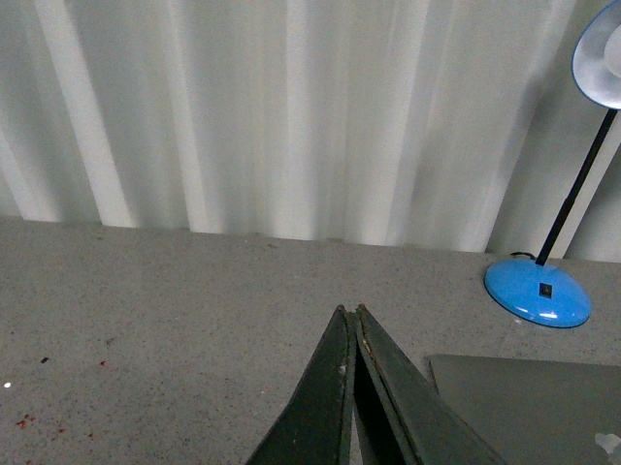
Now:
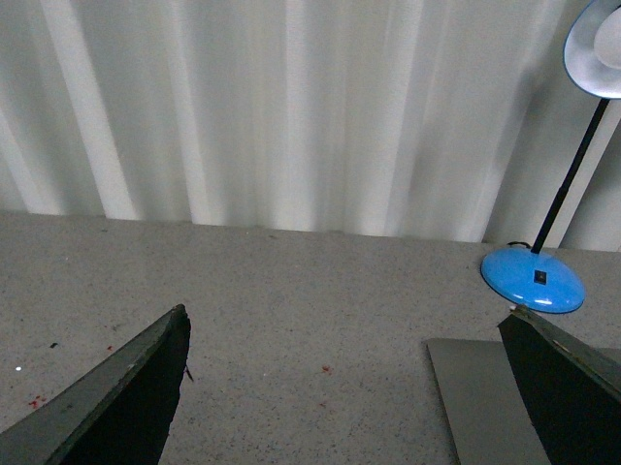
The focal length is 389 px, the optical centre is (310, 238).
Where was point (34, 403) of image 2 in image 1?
[22, 422]
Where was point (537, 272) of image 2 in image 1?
[542, 285]
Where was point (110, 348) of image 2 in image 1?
[103, 363]
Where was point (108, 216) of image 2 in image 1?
[104, 223]
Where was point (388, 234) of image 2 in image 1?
[390, 244]
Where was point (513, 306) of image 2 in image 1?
[518, 320]
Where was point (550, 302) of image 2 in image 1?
[555, 316]
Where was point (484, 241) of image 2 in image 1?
[487, 252]
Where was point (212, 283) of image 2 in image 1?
[209, 294]
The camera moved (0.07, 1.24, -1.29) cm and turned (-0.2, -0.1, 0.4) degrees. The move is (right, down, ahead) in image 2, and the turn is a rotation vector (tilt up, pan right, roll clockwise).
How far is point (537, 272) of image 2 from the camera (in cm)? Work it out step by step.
Same point in image 1: (542, 285)
Lens distortion: small
Without the rotation = (542, 285) rotated by (0.2, 0.1, -0.4) degrees = (543, 282)
Disparity in y = 282 − 272 = 10 px
Pixels from centre = 282 − 238 = 44 px
Depth = (focal length × move down − pixels from centre × move ahead) ÷ disparity = (389 × 1.24 − 44 × (-1.29)) ÷ 10 = (482.36 − (-56.76)) ÷ 10 = 539.12 ÷ 10 = 53.9 cm
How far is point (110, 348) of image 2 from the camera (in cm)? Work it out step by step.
Same point in image 1: (103, 363)
Lens distortion: small
Without the rotation = (103, 363) rotated by (0.2, 0.1, -0.4) degrees = (105, 363)
Disparity in y = 363 − 348 = 15 px
Pixels from centre = 363 − 238 = 125 px
Depth = (focal length × move down − pixels from centre × move ahead) ÷ disparity = (389 × 1.24 − 125 × (-1.29)) ÷ 15 = (482.36 − (-161.25)) ÷ 15 = 643.61 ÷ 15 = 42.9 cm
